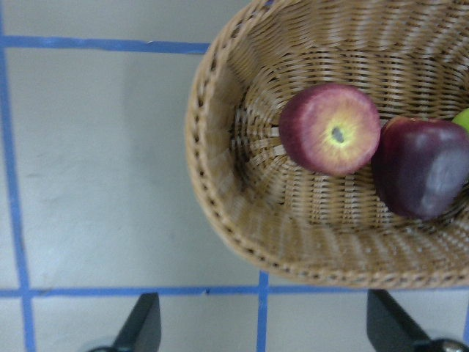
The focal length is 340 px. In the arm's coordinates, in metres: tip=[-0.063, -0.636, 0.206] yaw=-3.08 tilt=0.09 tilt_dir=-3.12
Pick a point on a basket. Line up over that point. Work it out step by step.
Basket: pixel (220, 182)
Spot straight below the gripper: (241, 238)
Gap right in the picture ≈ -0.015 m
Gap up in the picture ≈ 0.041 m
Picture right, in the arm's axes = (cos(yaw), sin(yaw)) = (cos(-3.08), sin(-3.08)) = (-0.998, -0.062)
Picture up, in the arm's axes = (-sin(yaw), cos(yaw)) = (0.062, -0.998)
Move = gap right * picture right + gap up * picture up = -0.015 * (-0.998, -0.062) + 0.041 * (0.062, -0.998) = (0.018, -0.040) m
New position = tip + move = (-0.063, -0.636) + (0.018, -0.040) = (-0.045, -0.676) m
Distance to move = sqrt(0.018^2 + (-0.040)^2) = 0.044 m
Lined up before the move (within 0.02 m)? 0.044 >= 0.02, so no
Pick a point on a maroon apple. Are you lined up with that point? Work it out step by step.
Maroon apple: pixel (421, 167)
Spot straight below the gripper: (241, 238)
Gap right in the picture ≈ 0.140 m
Gap up in the picture ≈ 0.050 m
Picture right, in the arm's axes = (cos(yaw), sin(yaw)) = (cos(-3.08), sin(-3.08)) = (-0.998, -0.062)
Picture up, in the arm's axes = (-sin(yaw), cos(yaw)) = (0.062, -0.998)
Move = gap right * picture right + gap up * picture up = 0.140 * (-0.998, -0.062) + 0.050 * (0.062, -0.998) = (-0.137, -0.059) m
New position = tip + move = (-0.063, -0.636) + (-0.137, -0.059) = (-0.200, -0.695) m
Distance to move = sqrt((-0.137)^2 + (-0.059)^2) = 0.149 m
Lined up (within 0.02 m)? 0.149 >= 0.02, so no
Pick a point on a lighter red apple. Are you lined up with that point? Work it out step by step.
Lighter red apple: pixel (330, 127)
Spot straight below the gripper: (241, 238)
Gap right in the picture ≈ 0.067 m
Gap up in the picture ≈ 0.082 m
Picture right, in the arm's axes = (cos(yaw), sin(yaw)) = (cos(-3.08), sin(-3.08)) = (-0.998, -0.062)
Picture up, in the arm's axes = (-sin(yaw), cos(yaw)) = (0.062, -0.998)
Move = gap right * picture right + gap up * picture up = 0.067 * (-0.998, -0.062) + 0.082 * (0.062, -0.998) = (-0.062, -0.086) m
New position = tip + move = (-0.063, -0.636) + (-0.062, -0.086) = (-0.125, -0.722) m
Distance to move = sqrt((-0.062)^2 + (-0.086)^2) = 0.106 m
Lined up (within 0.02 m)? 0.106 >= 0.02, so no
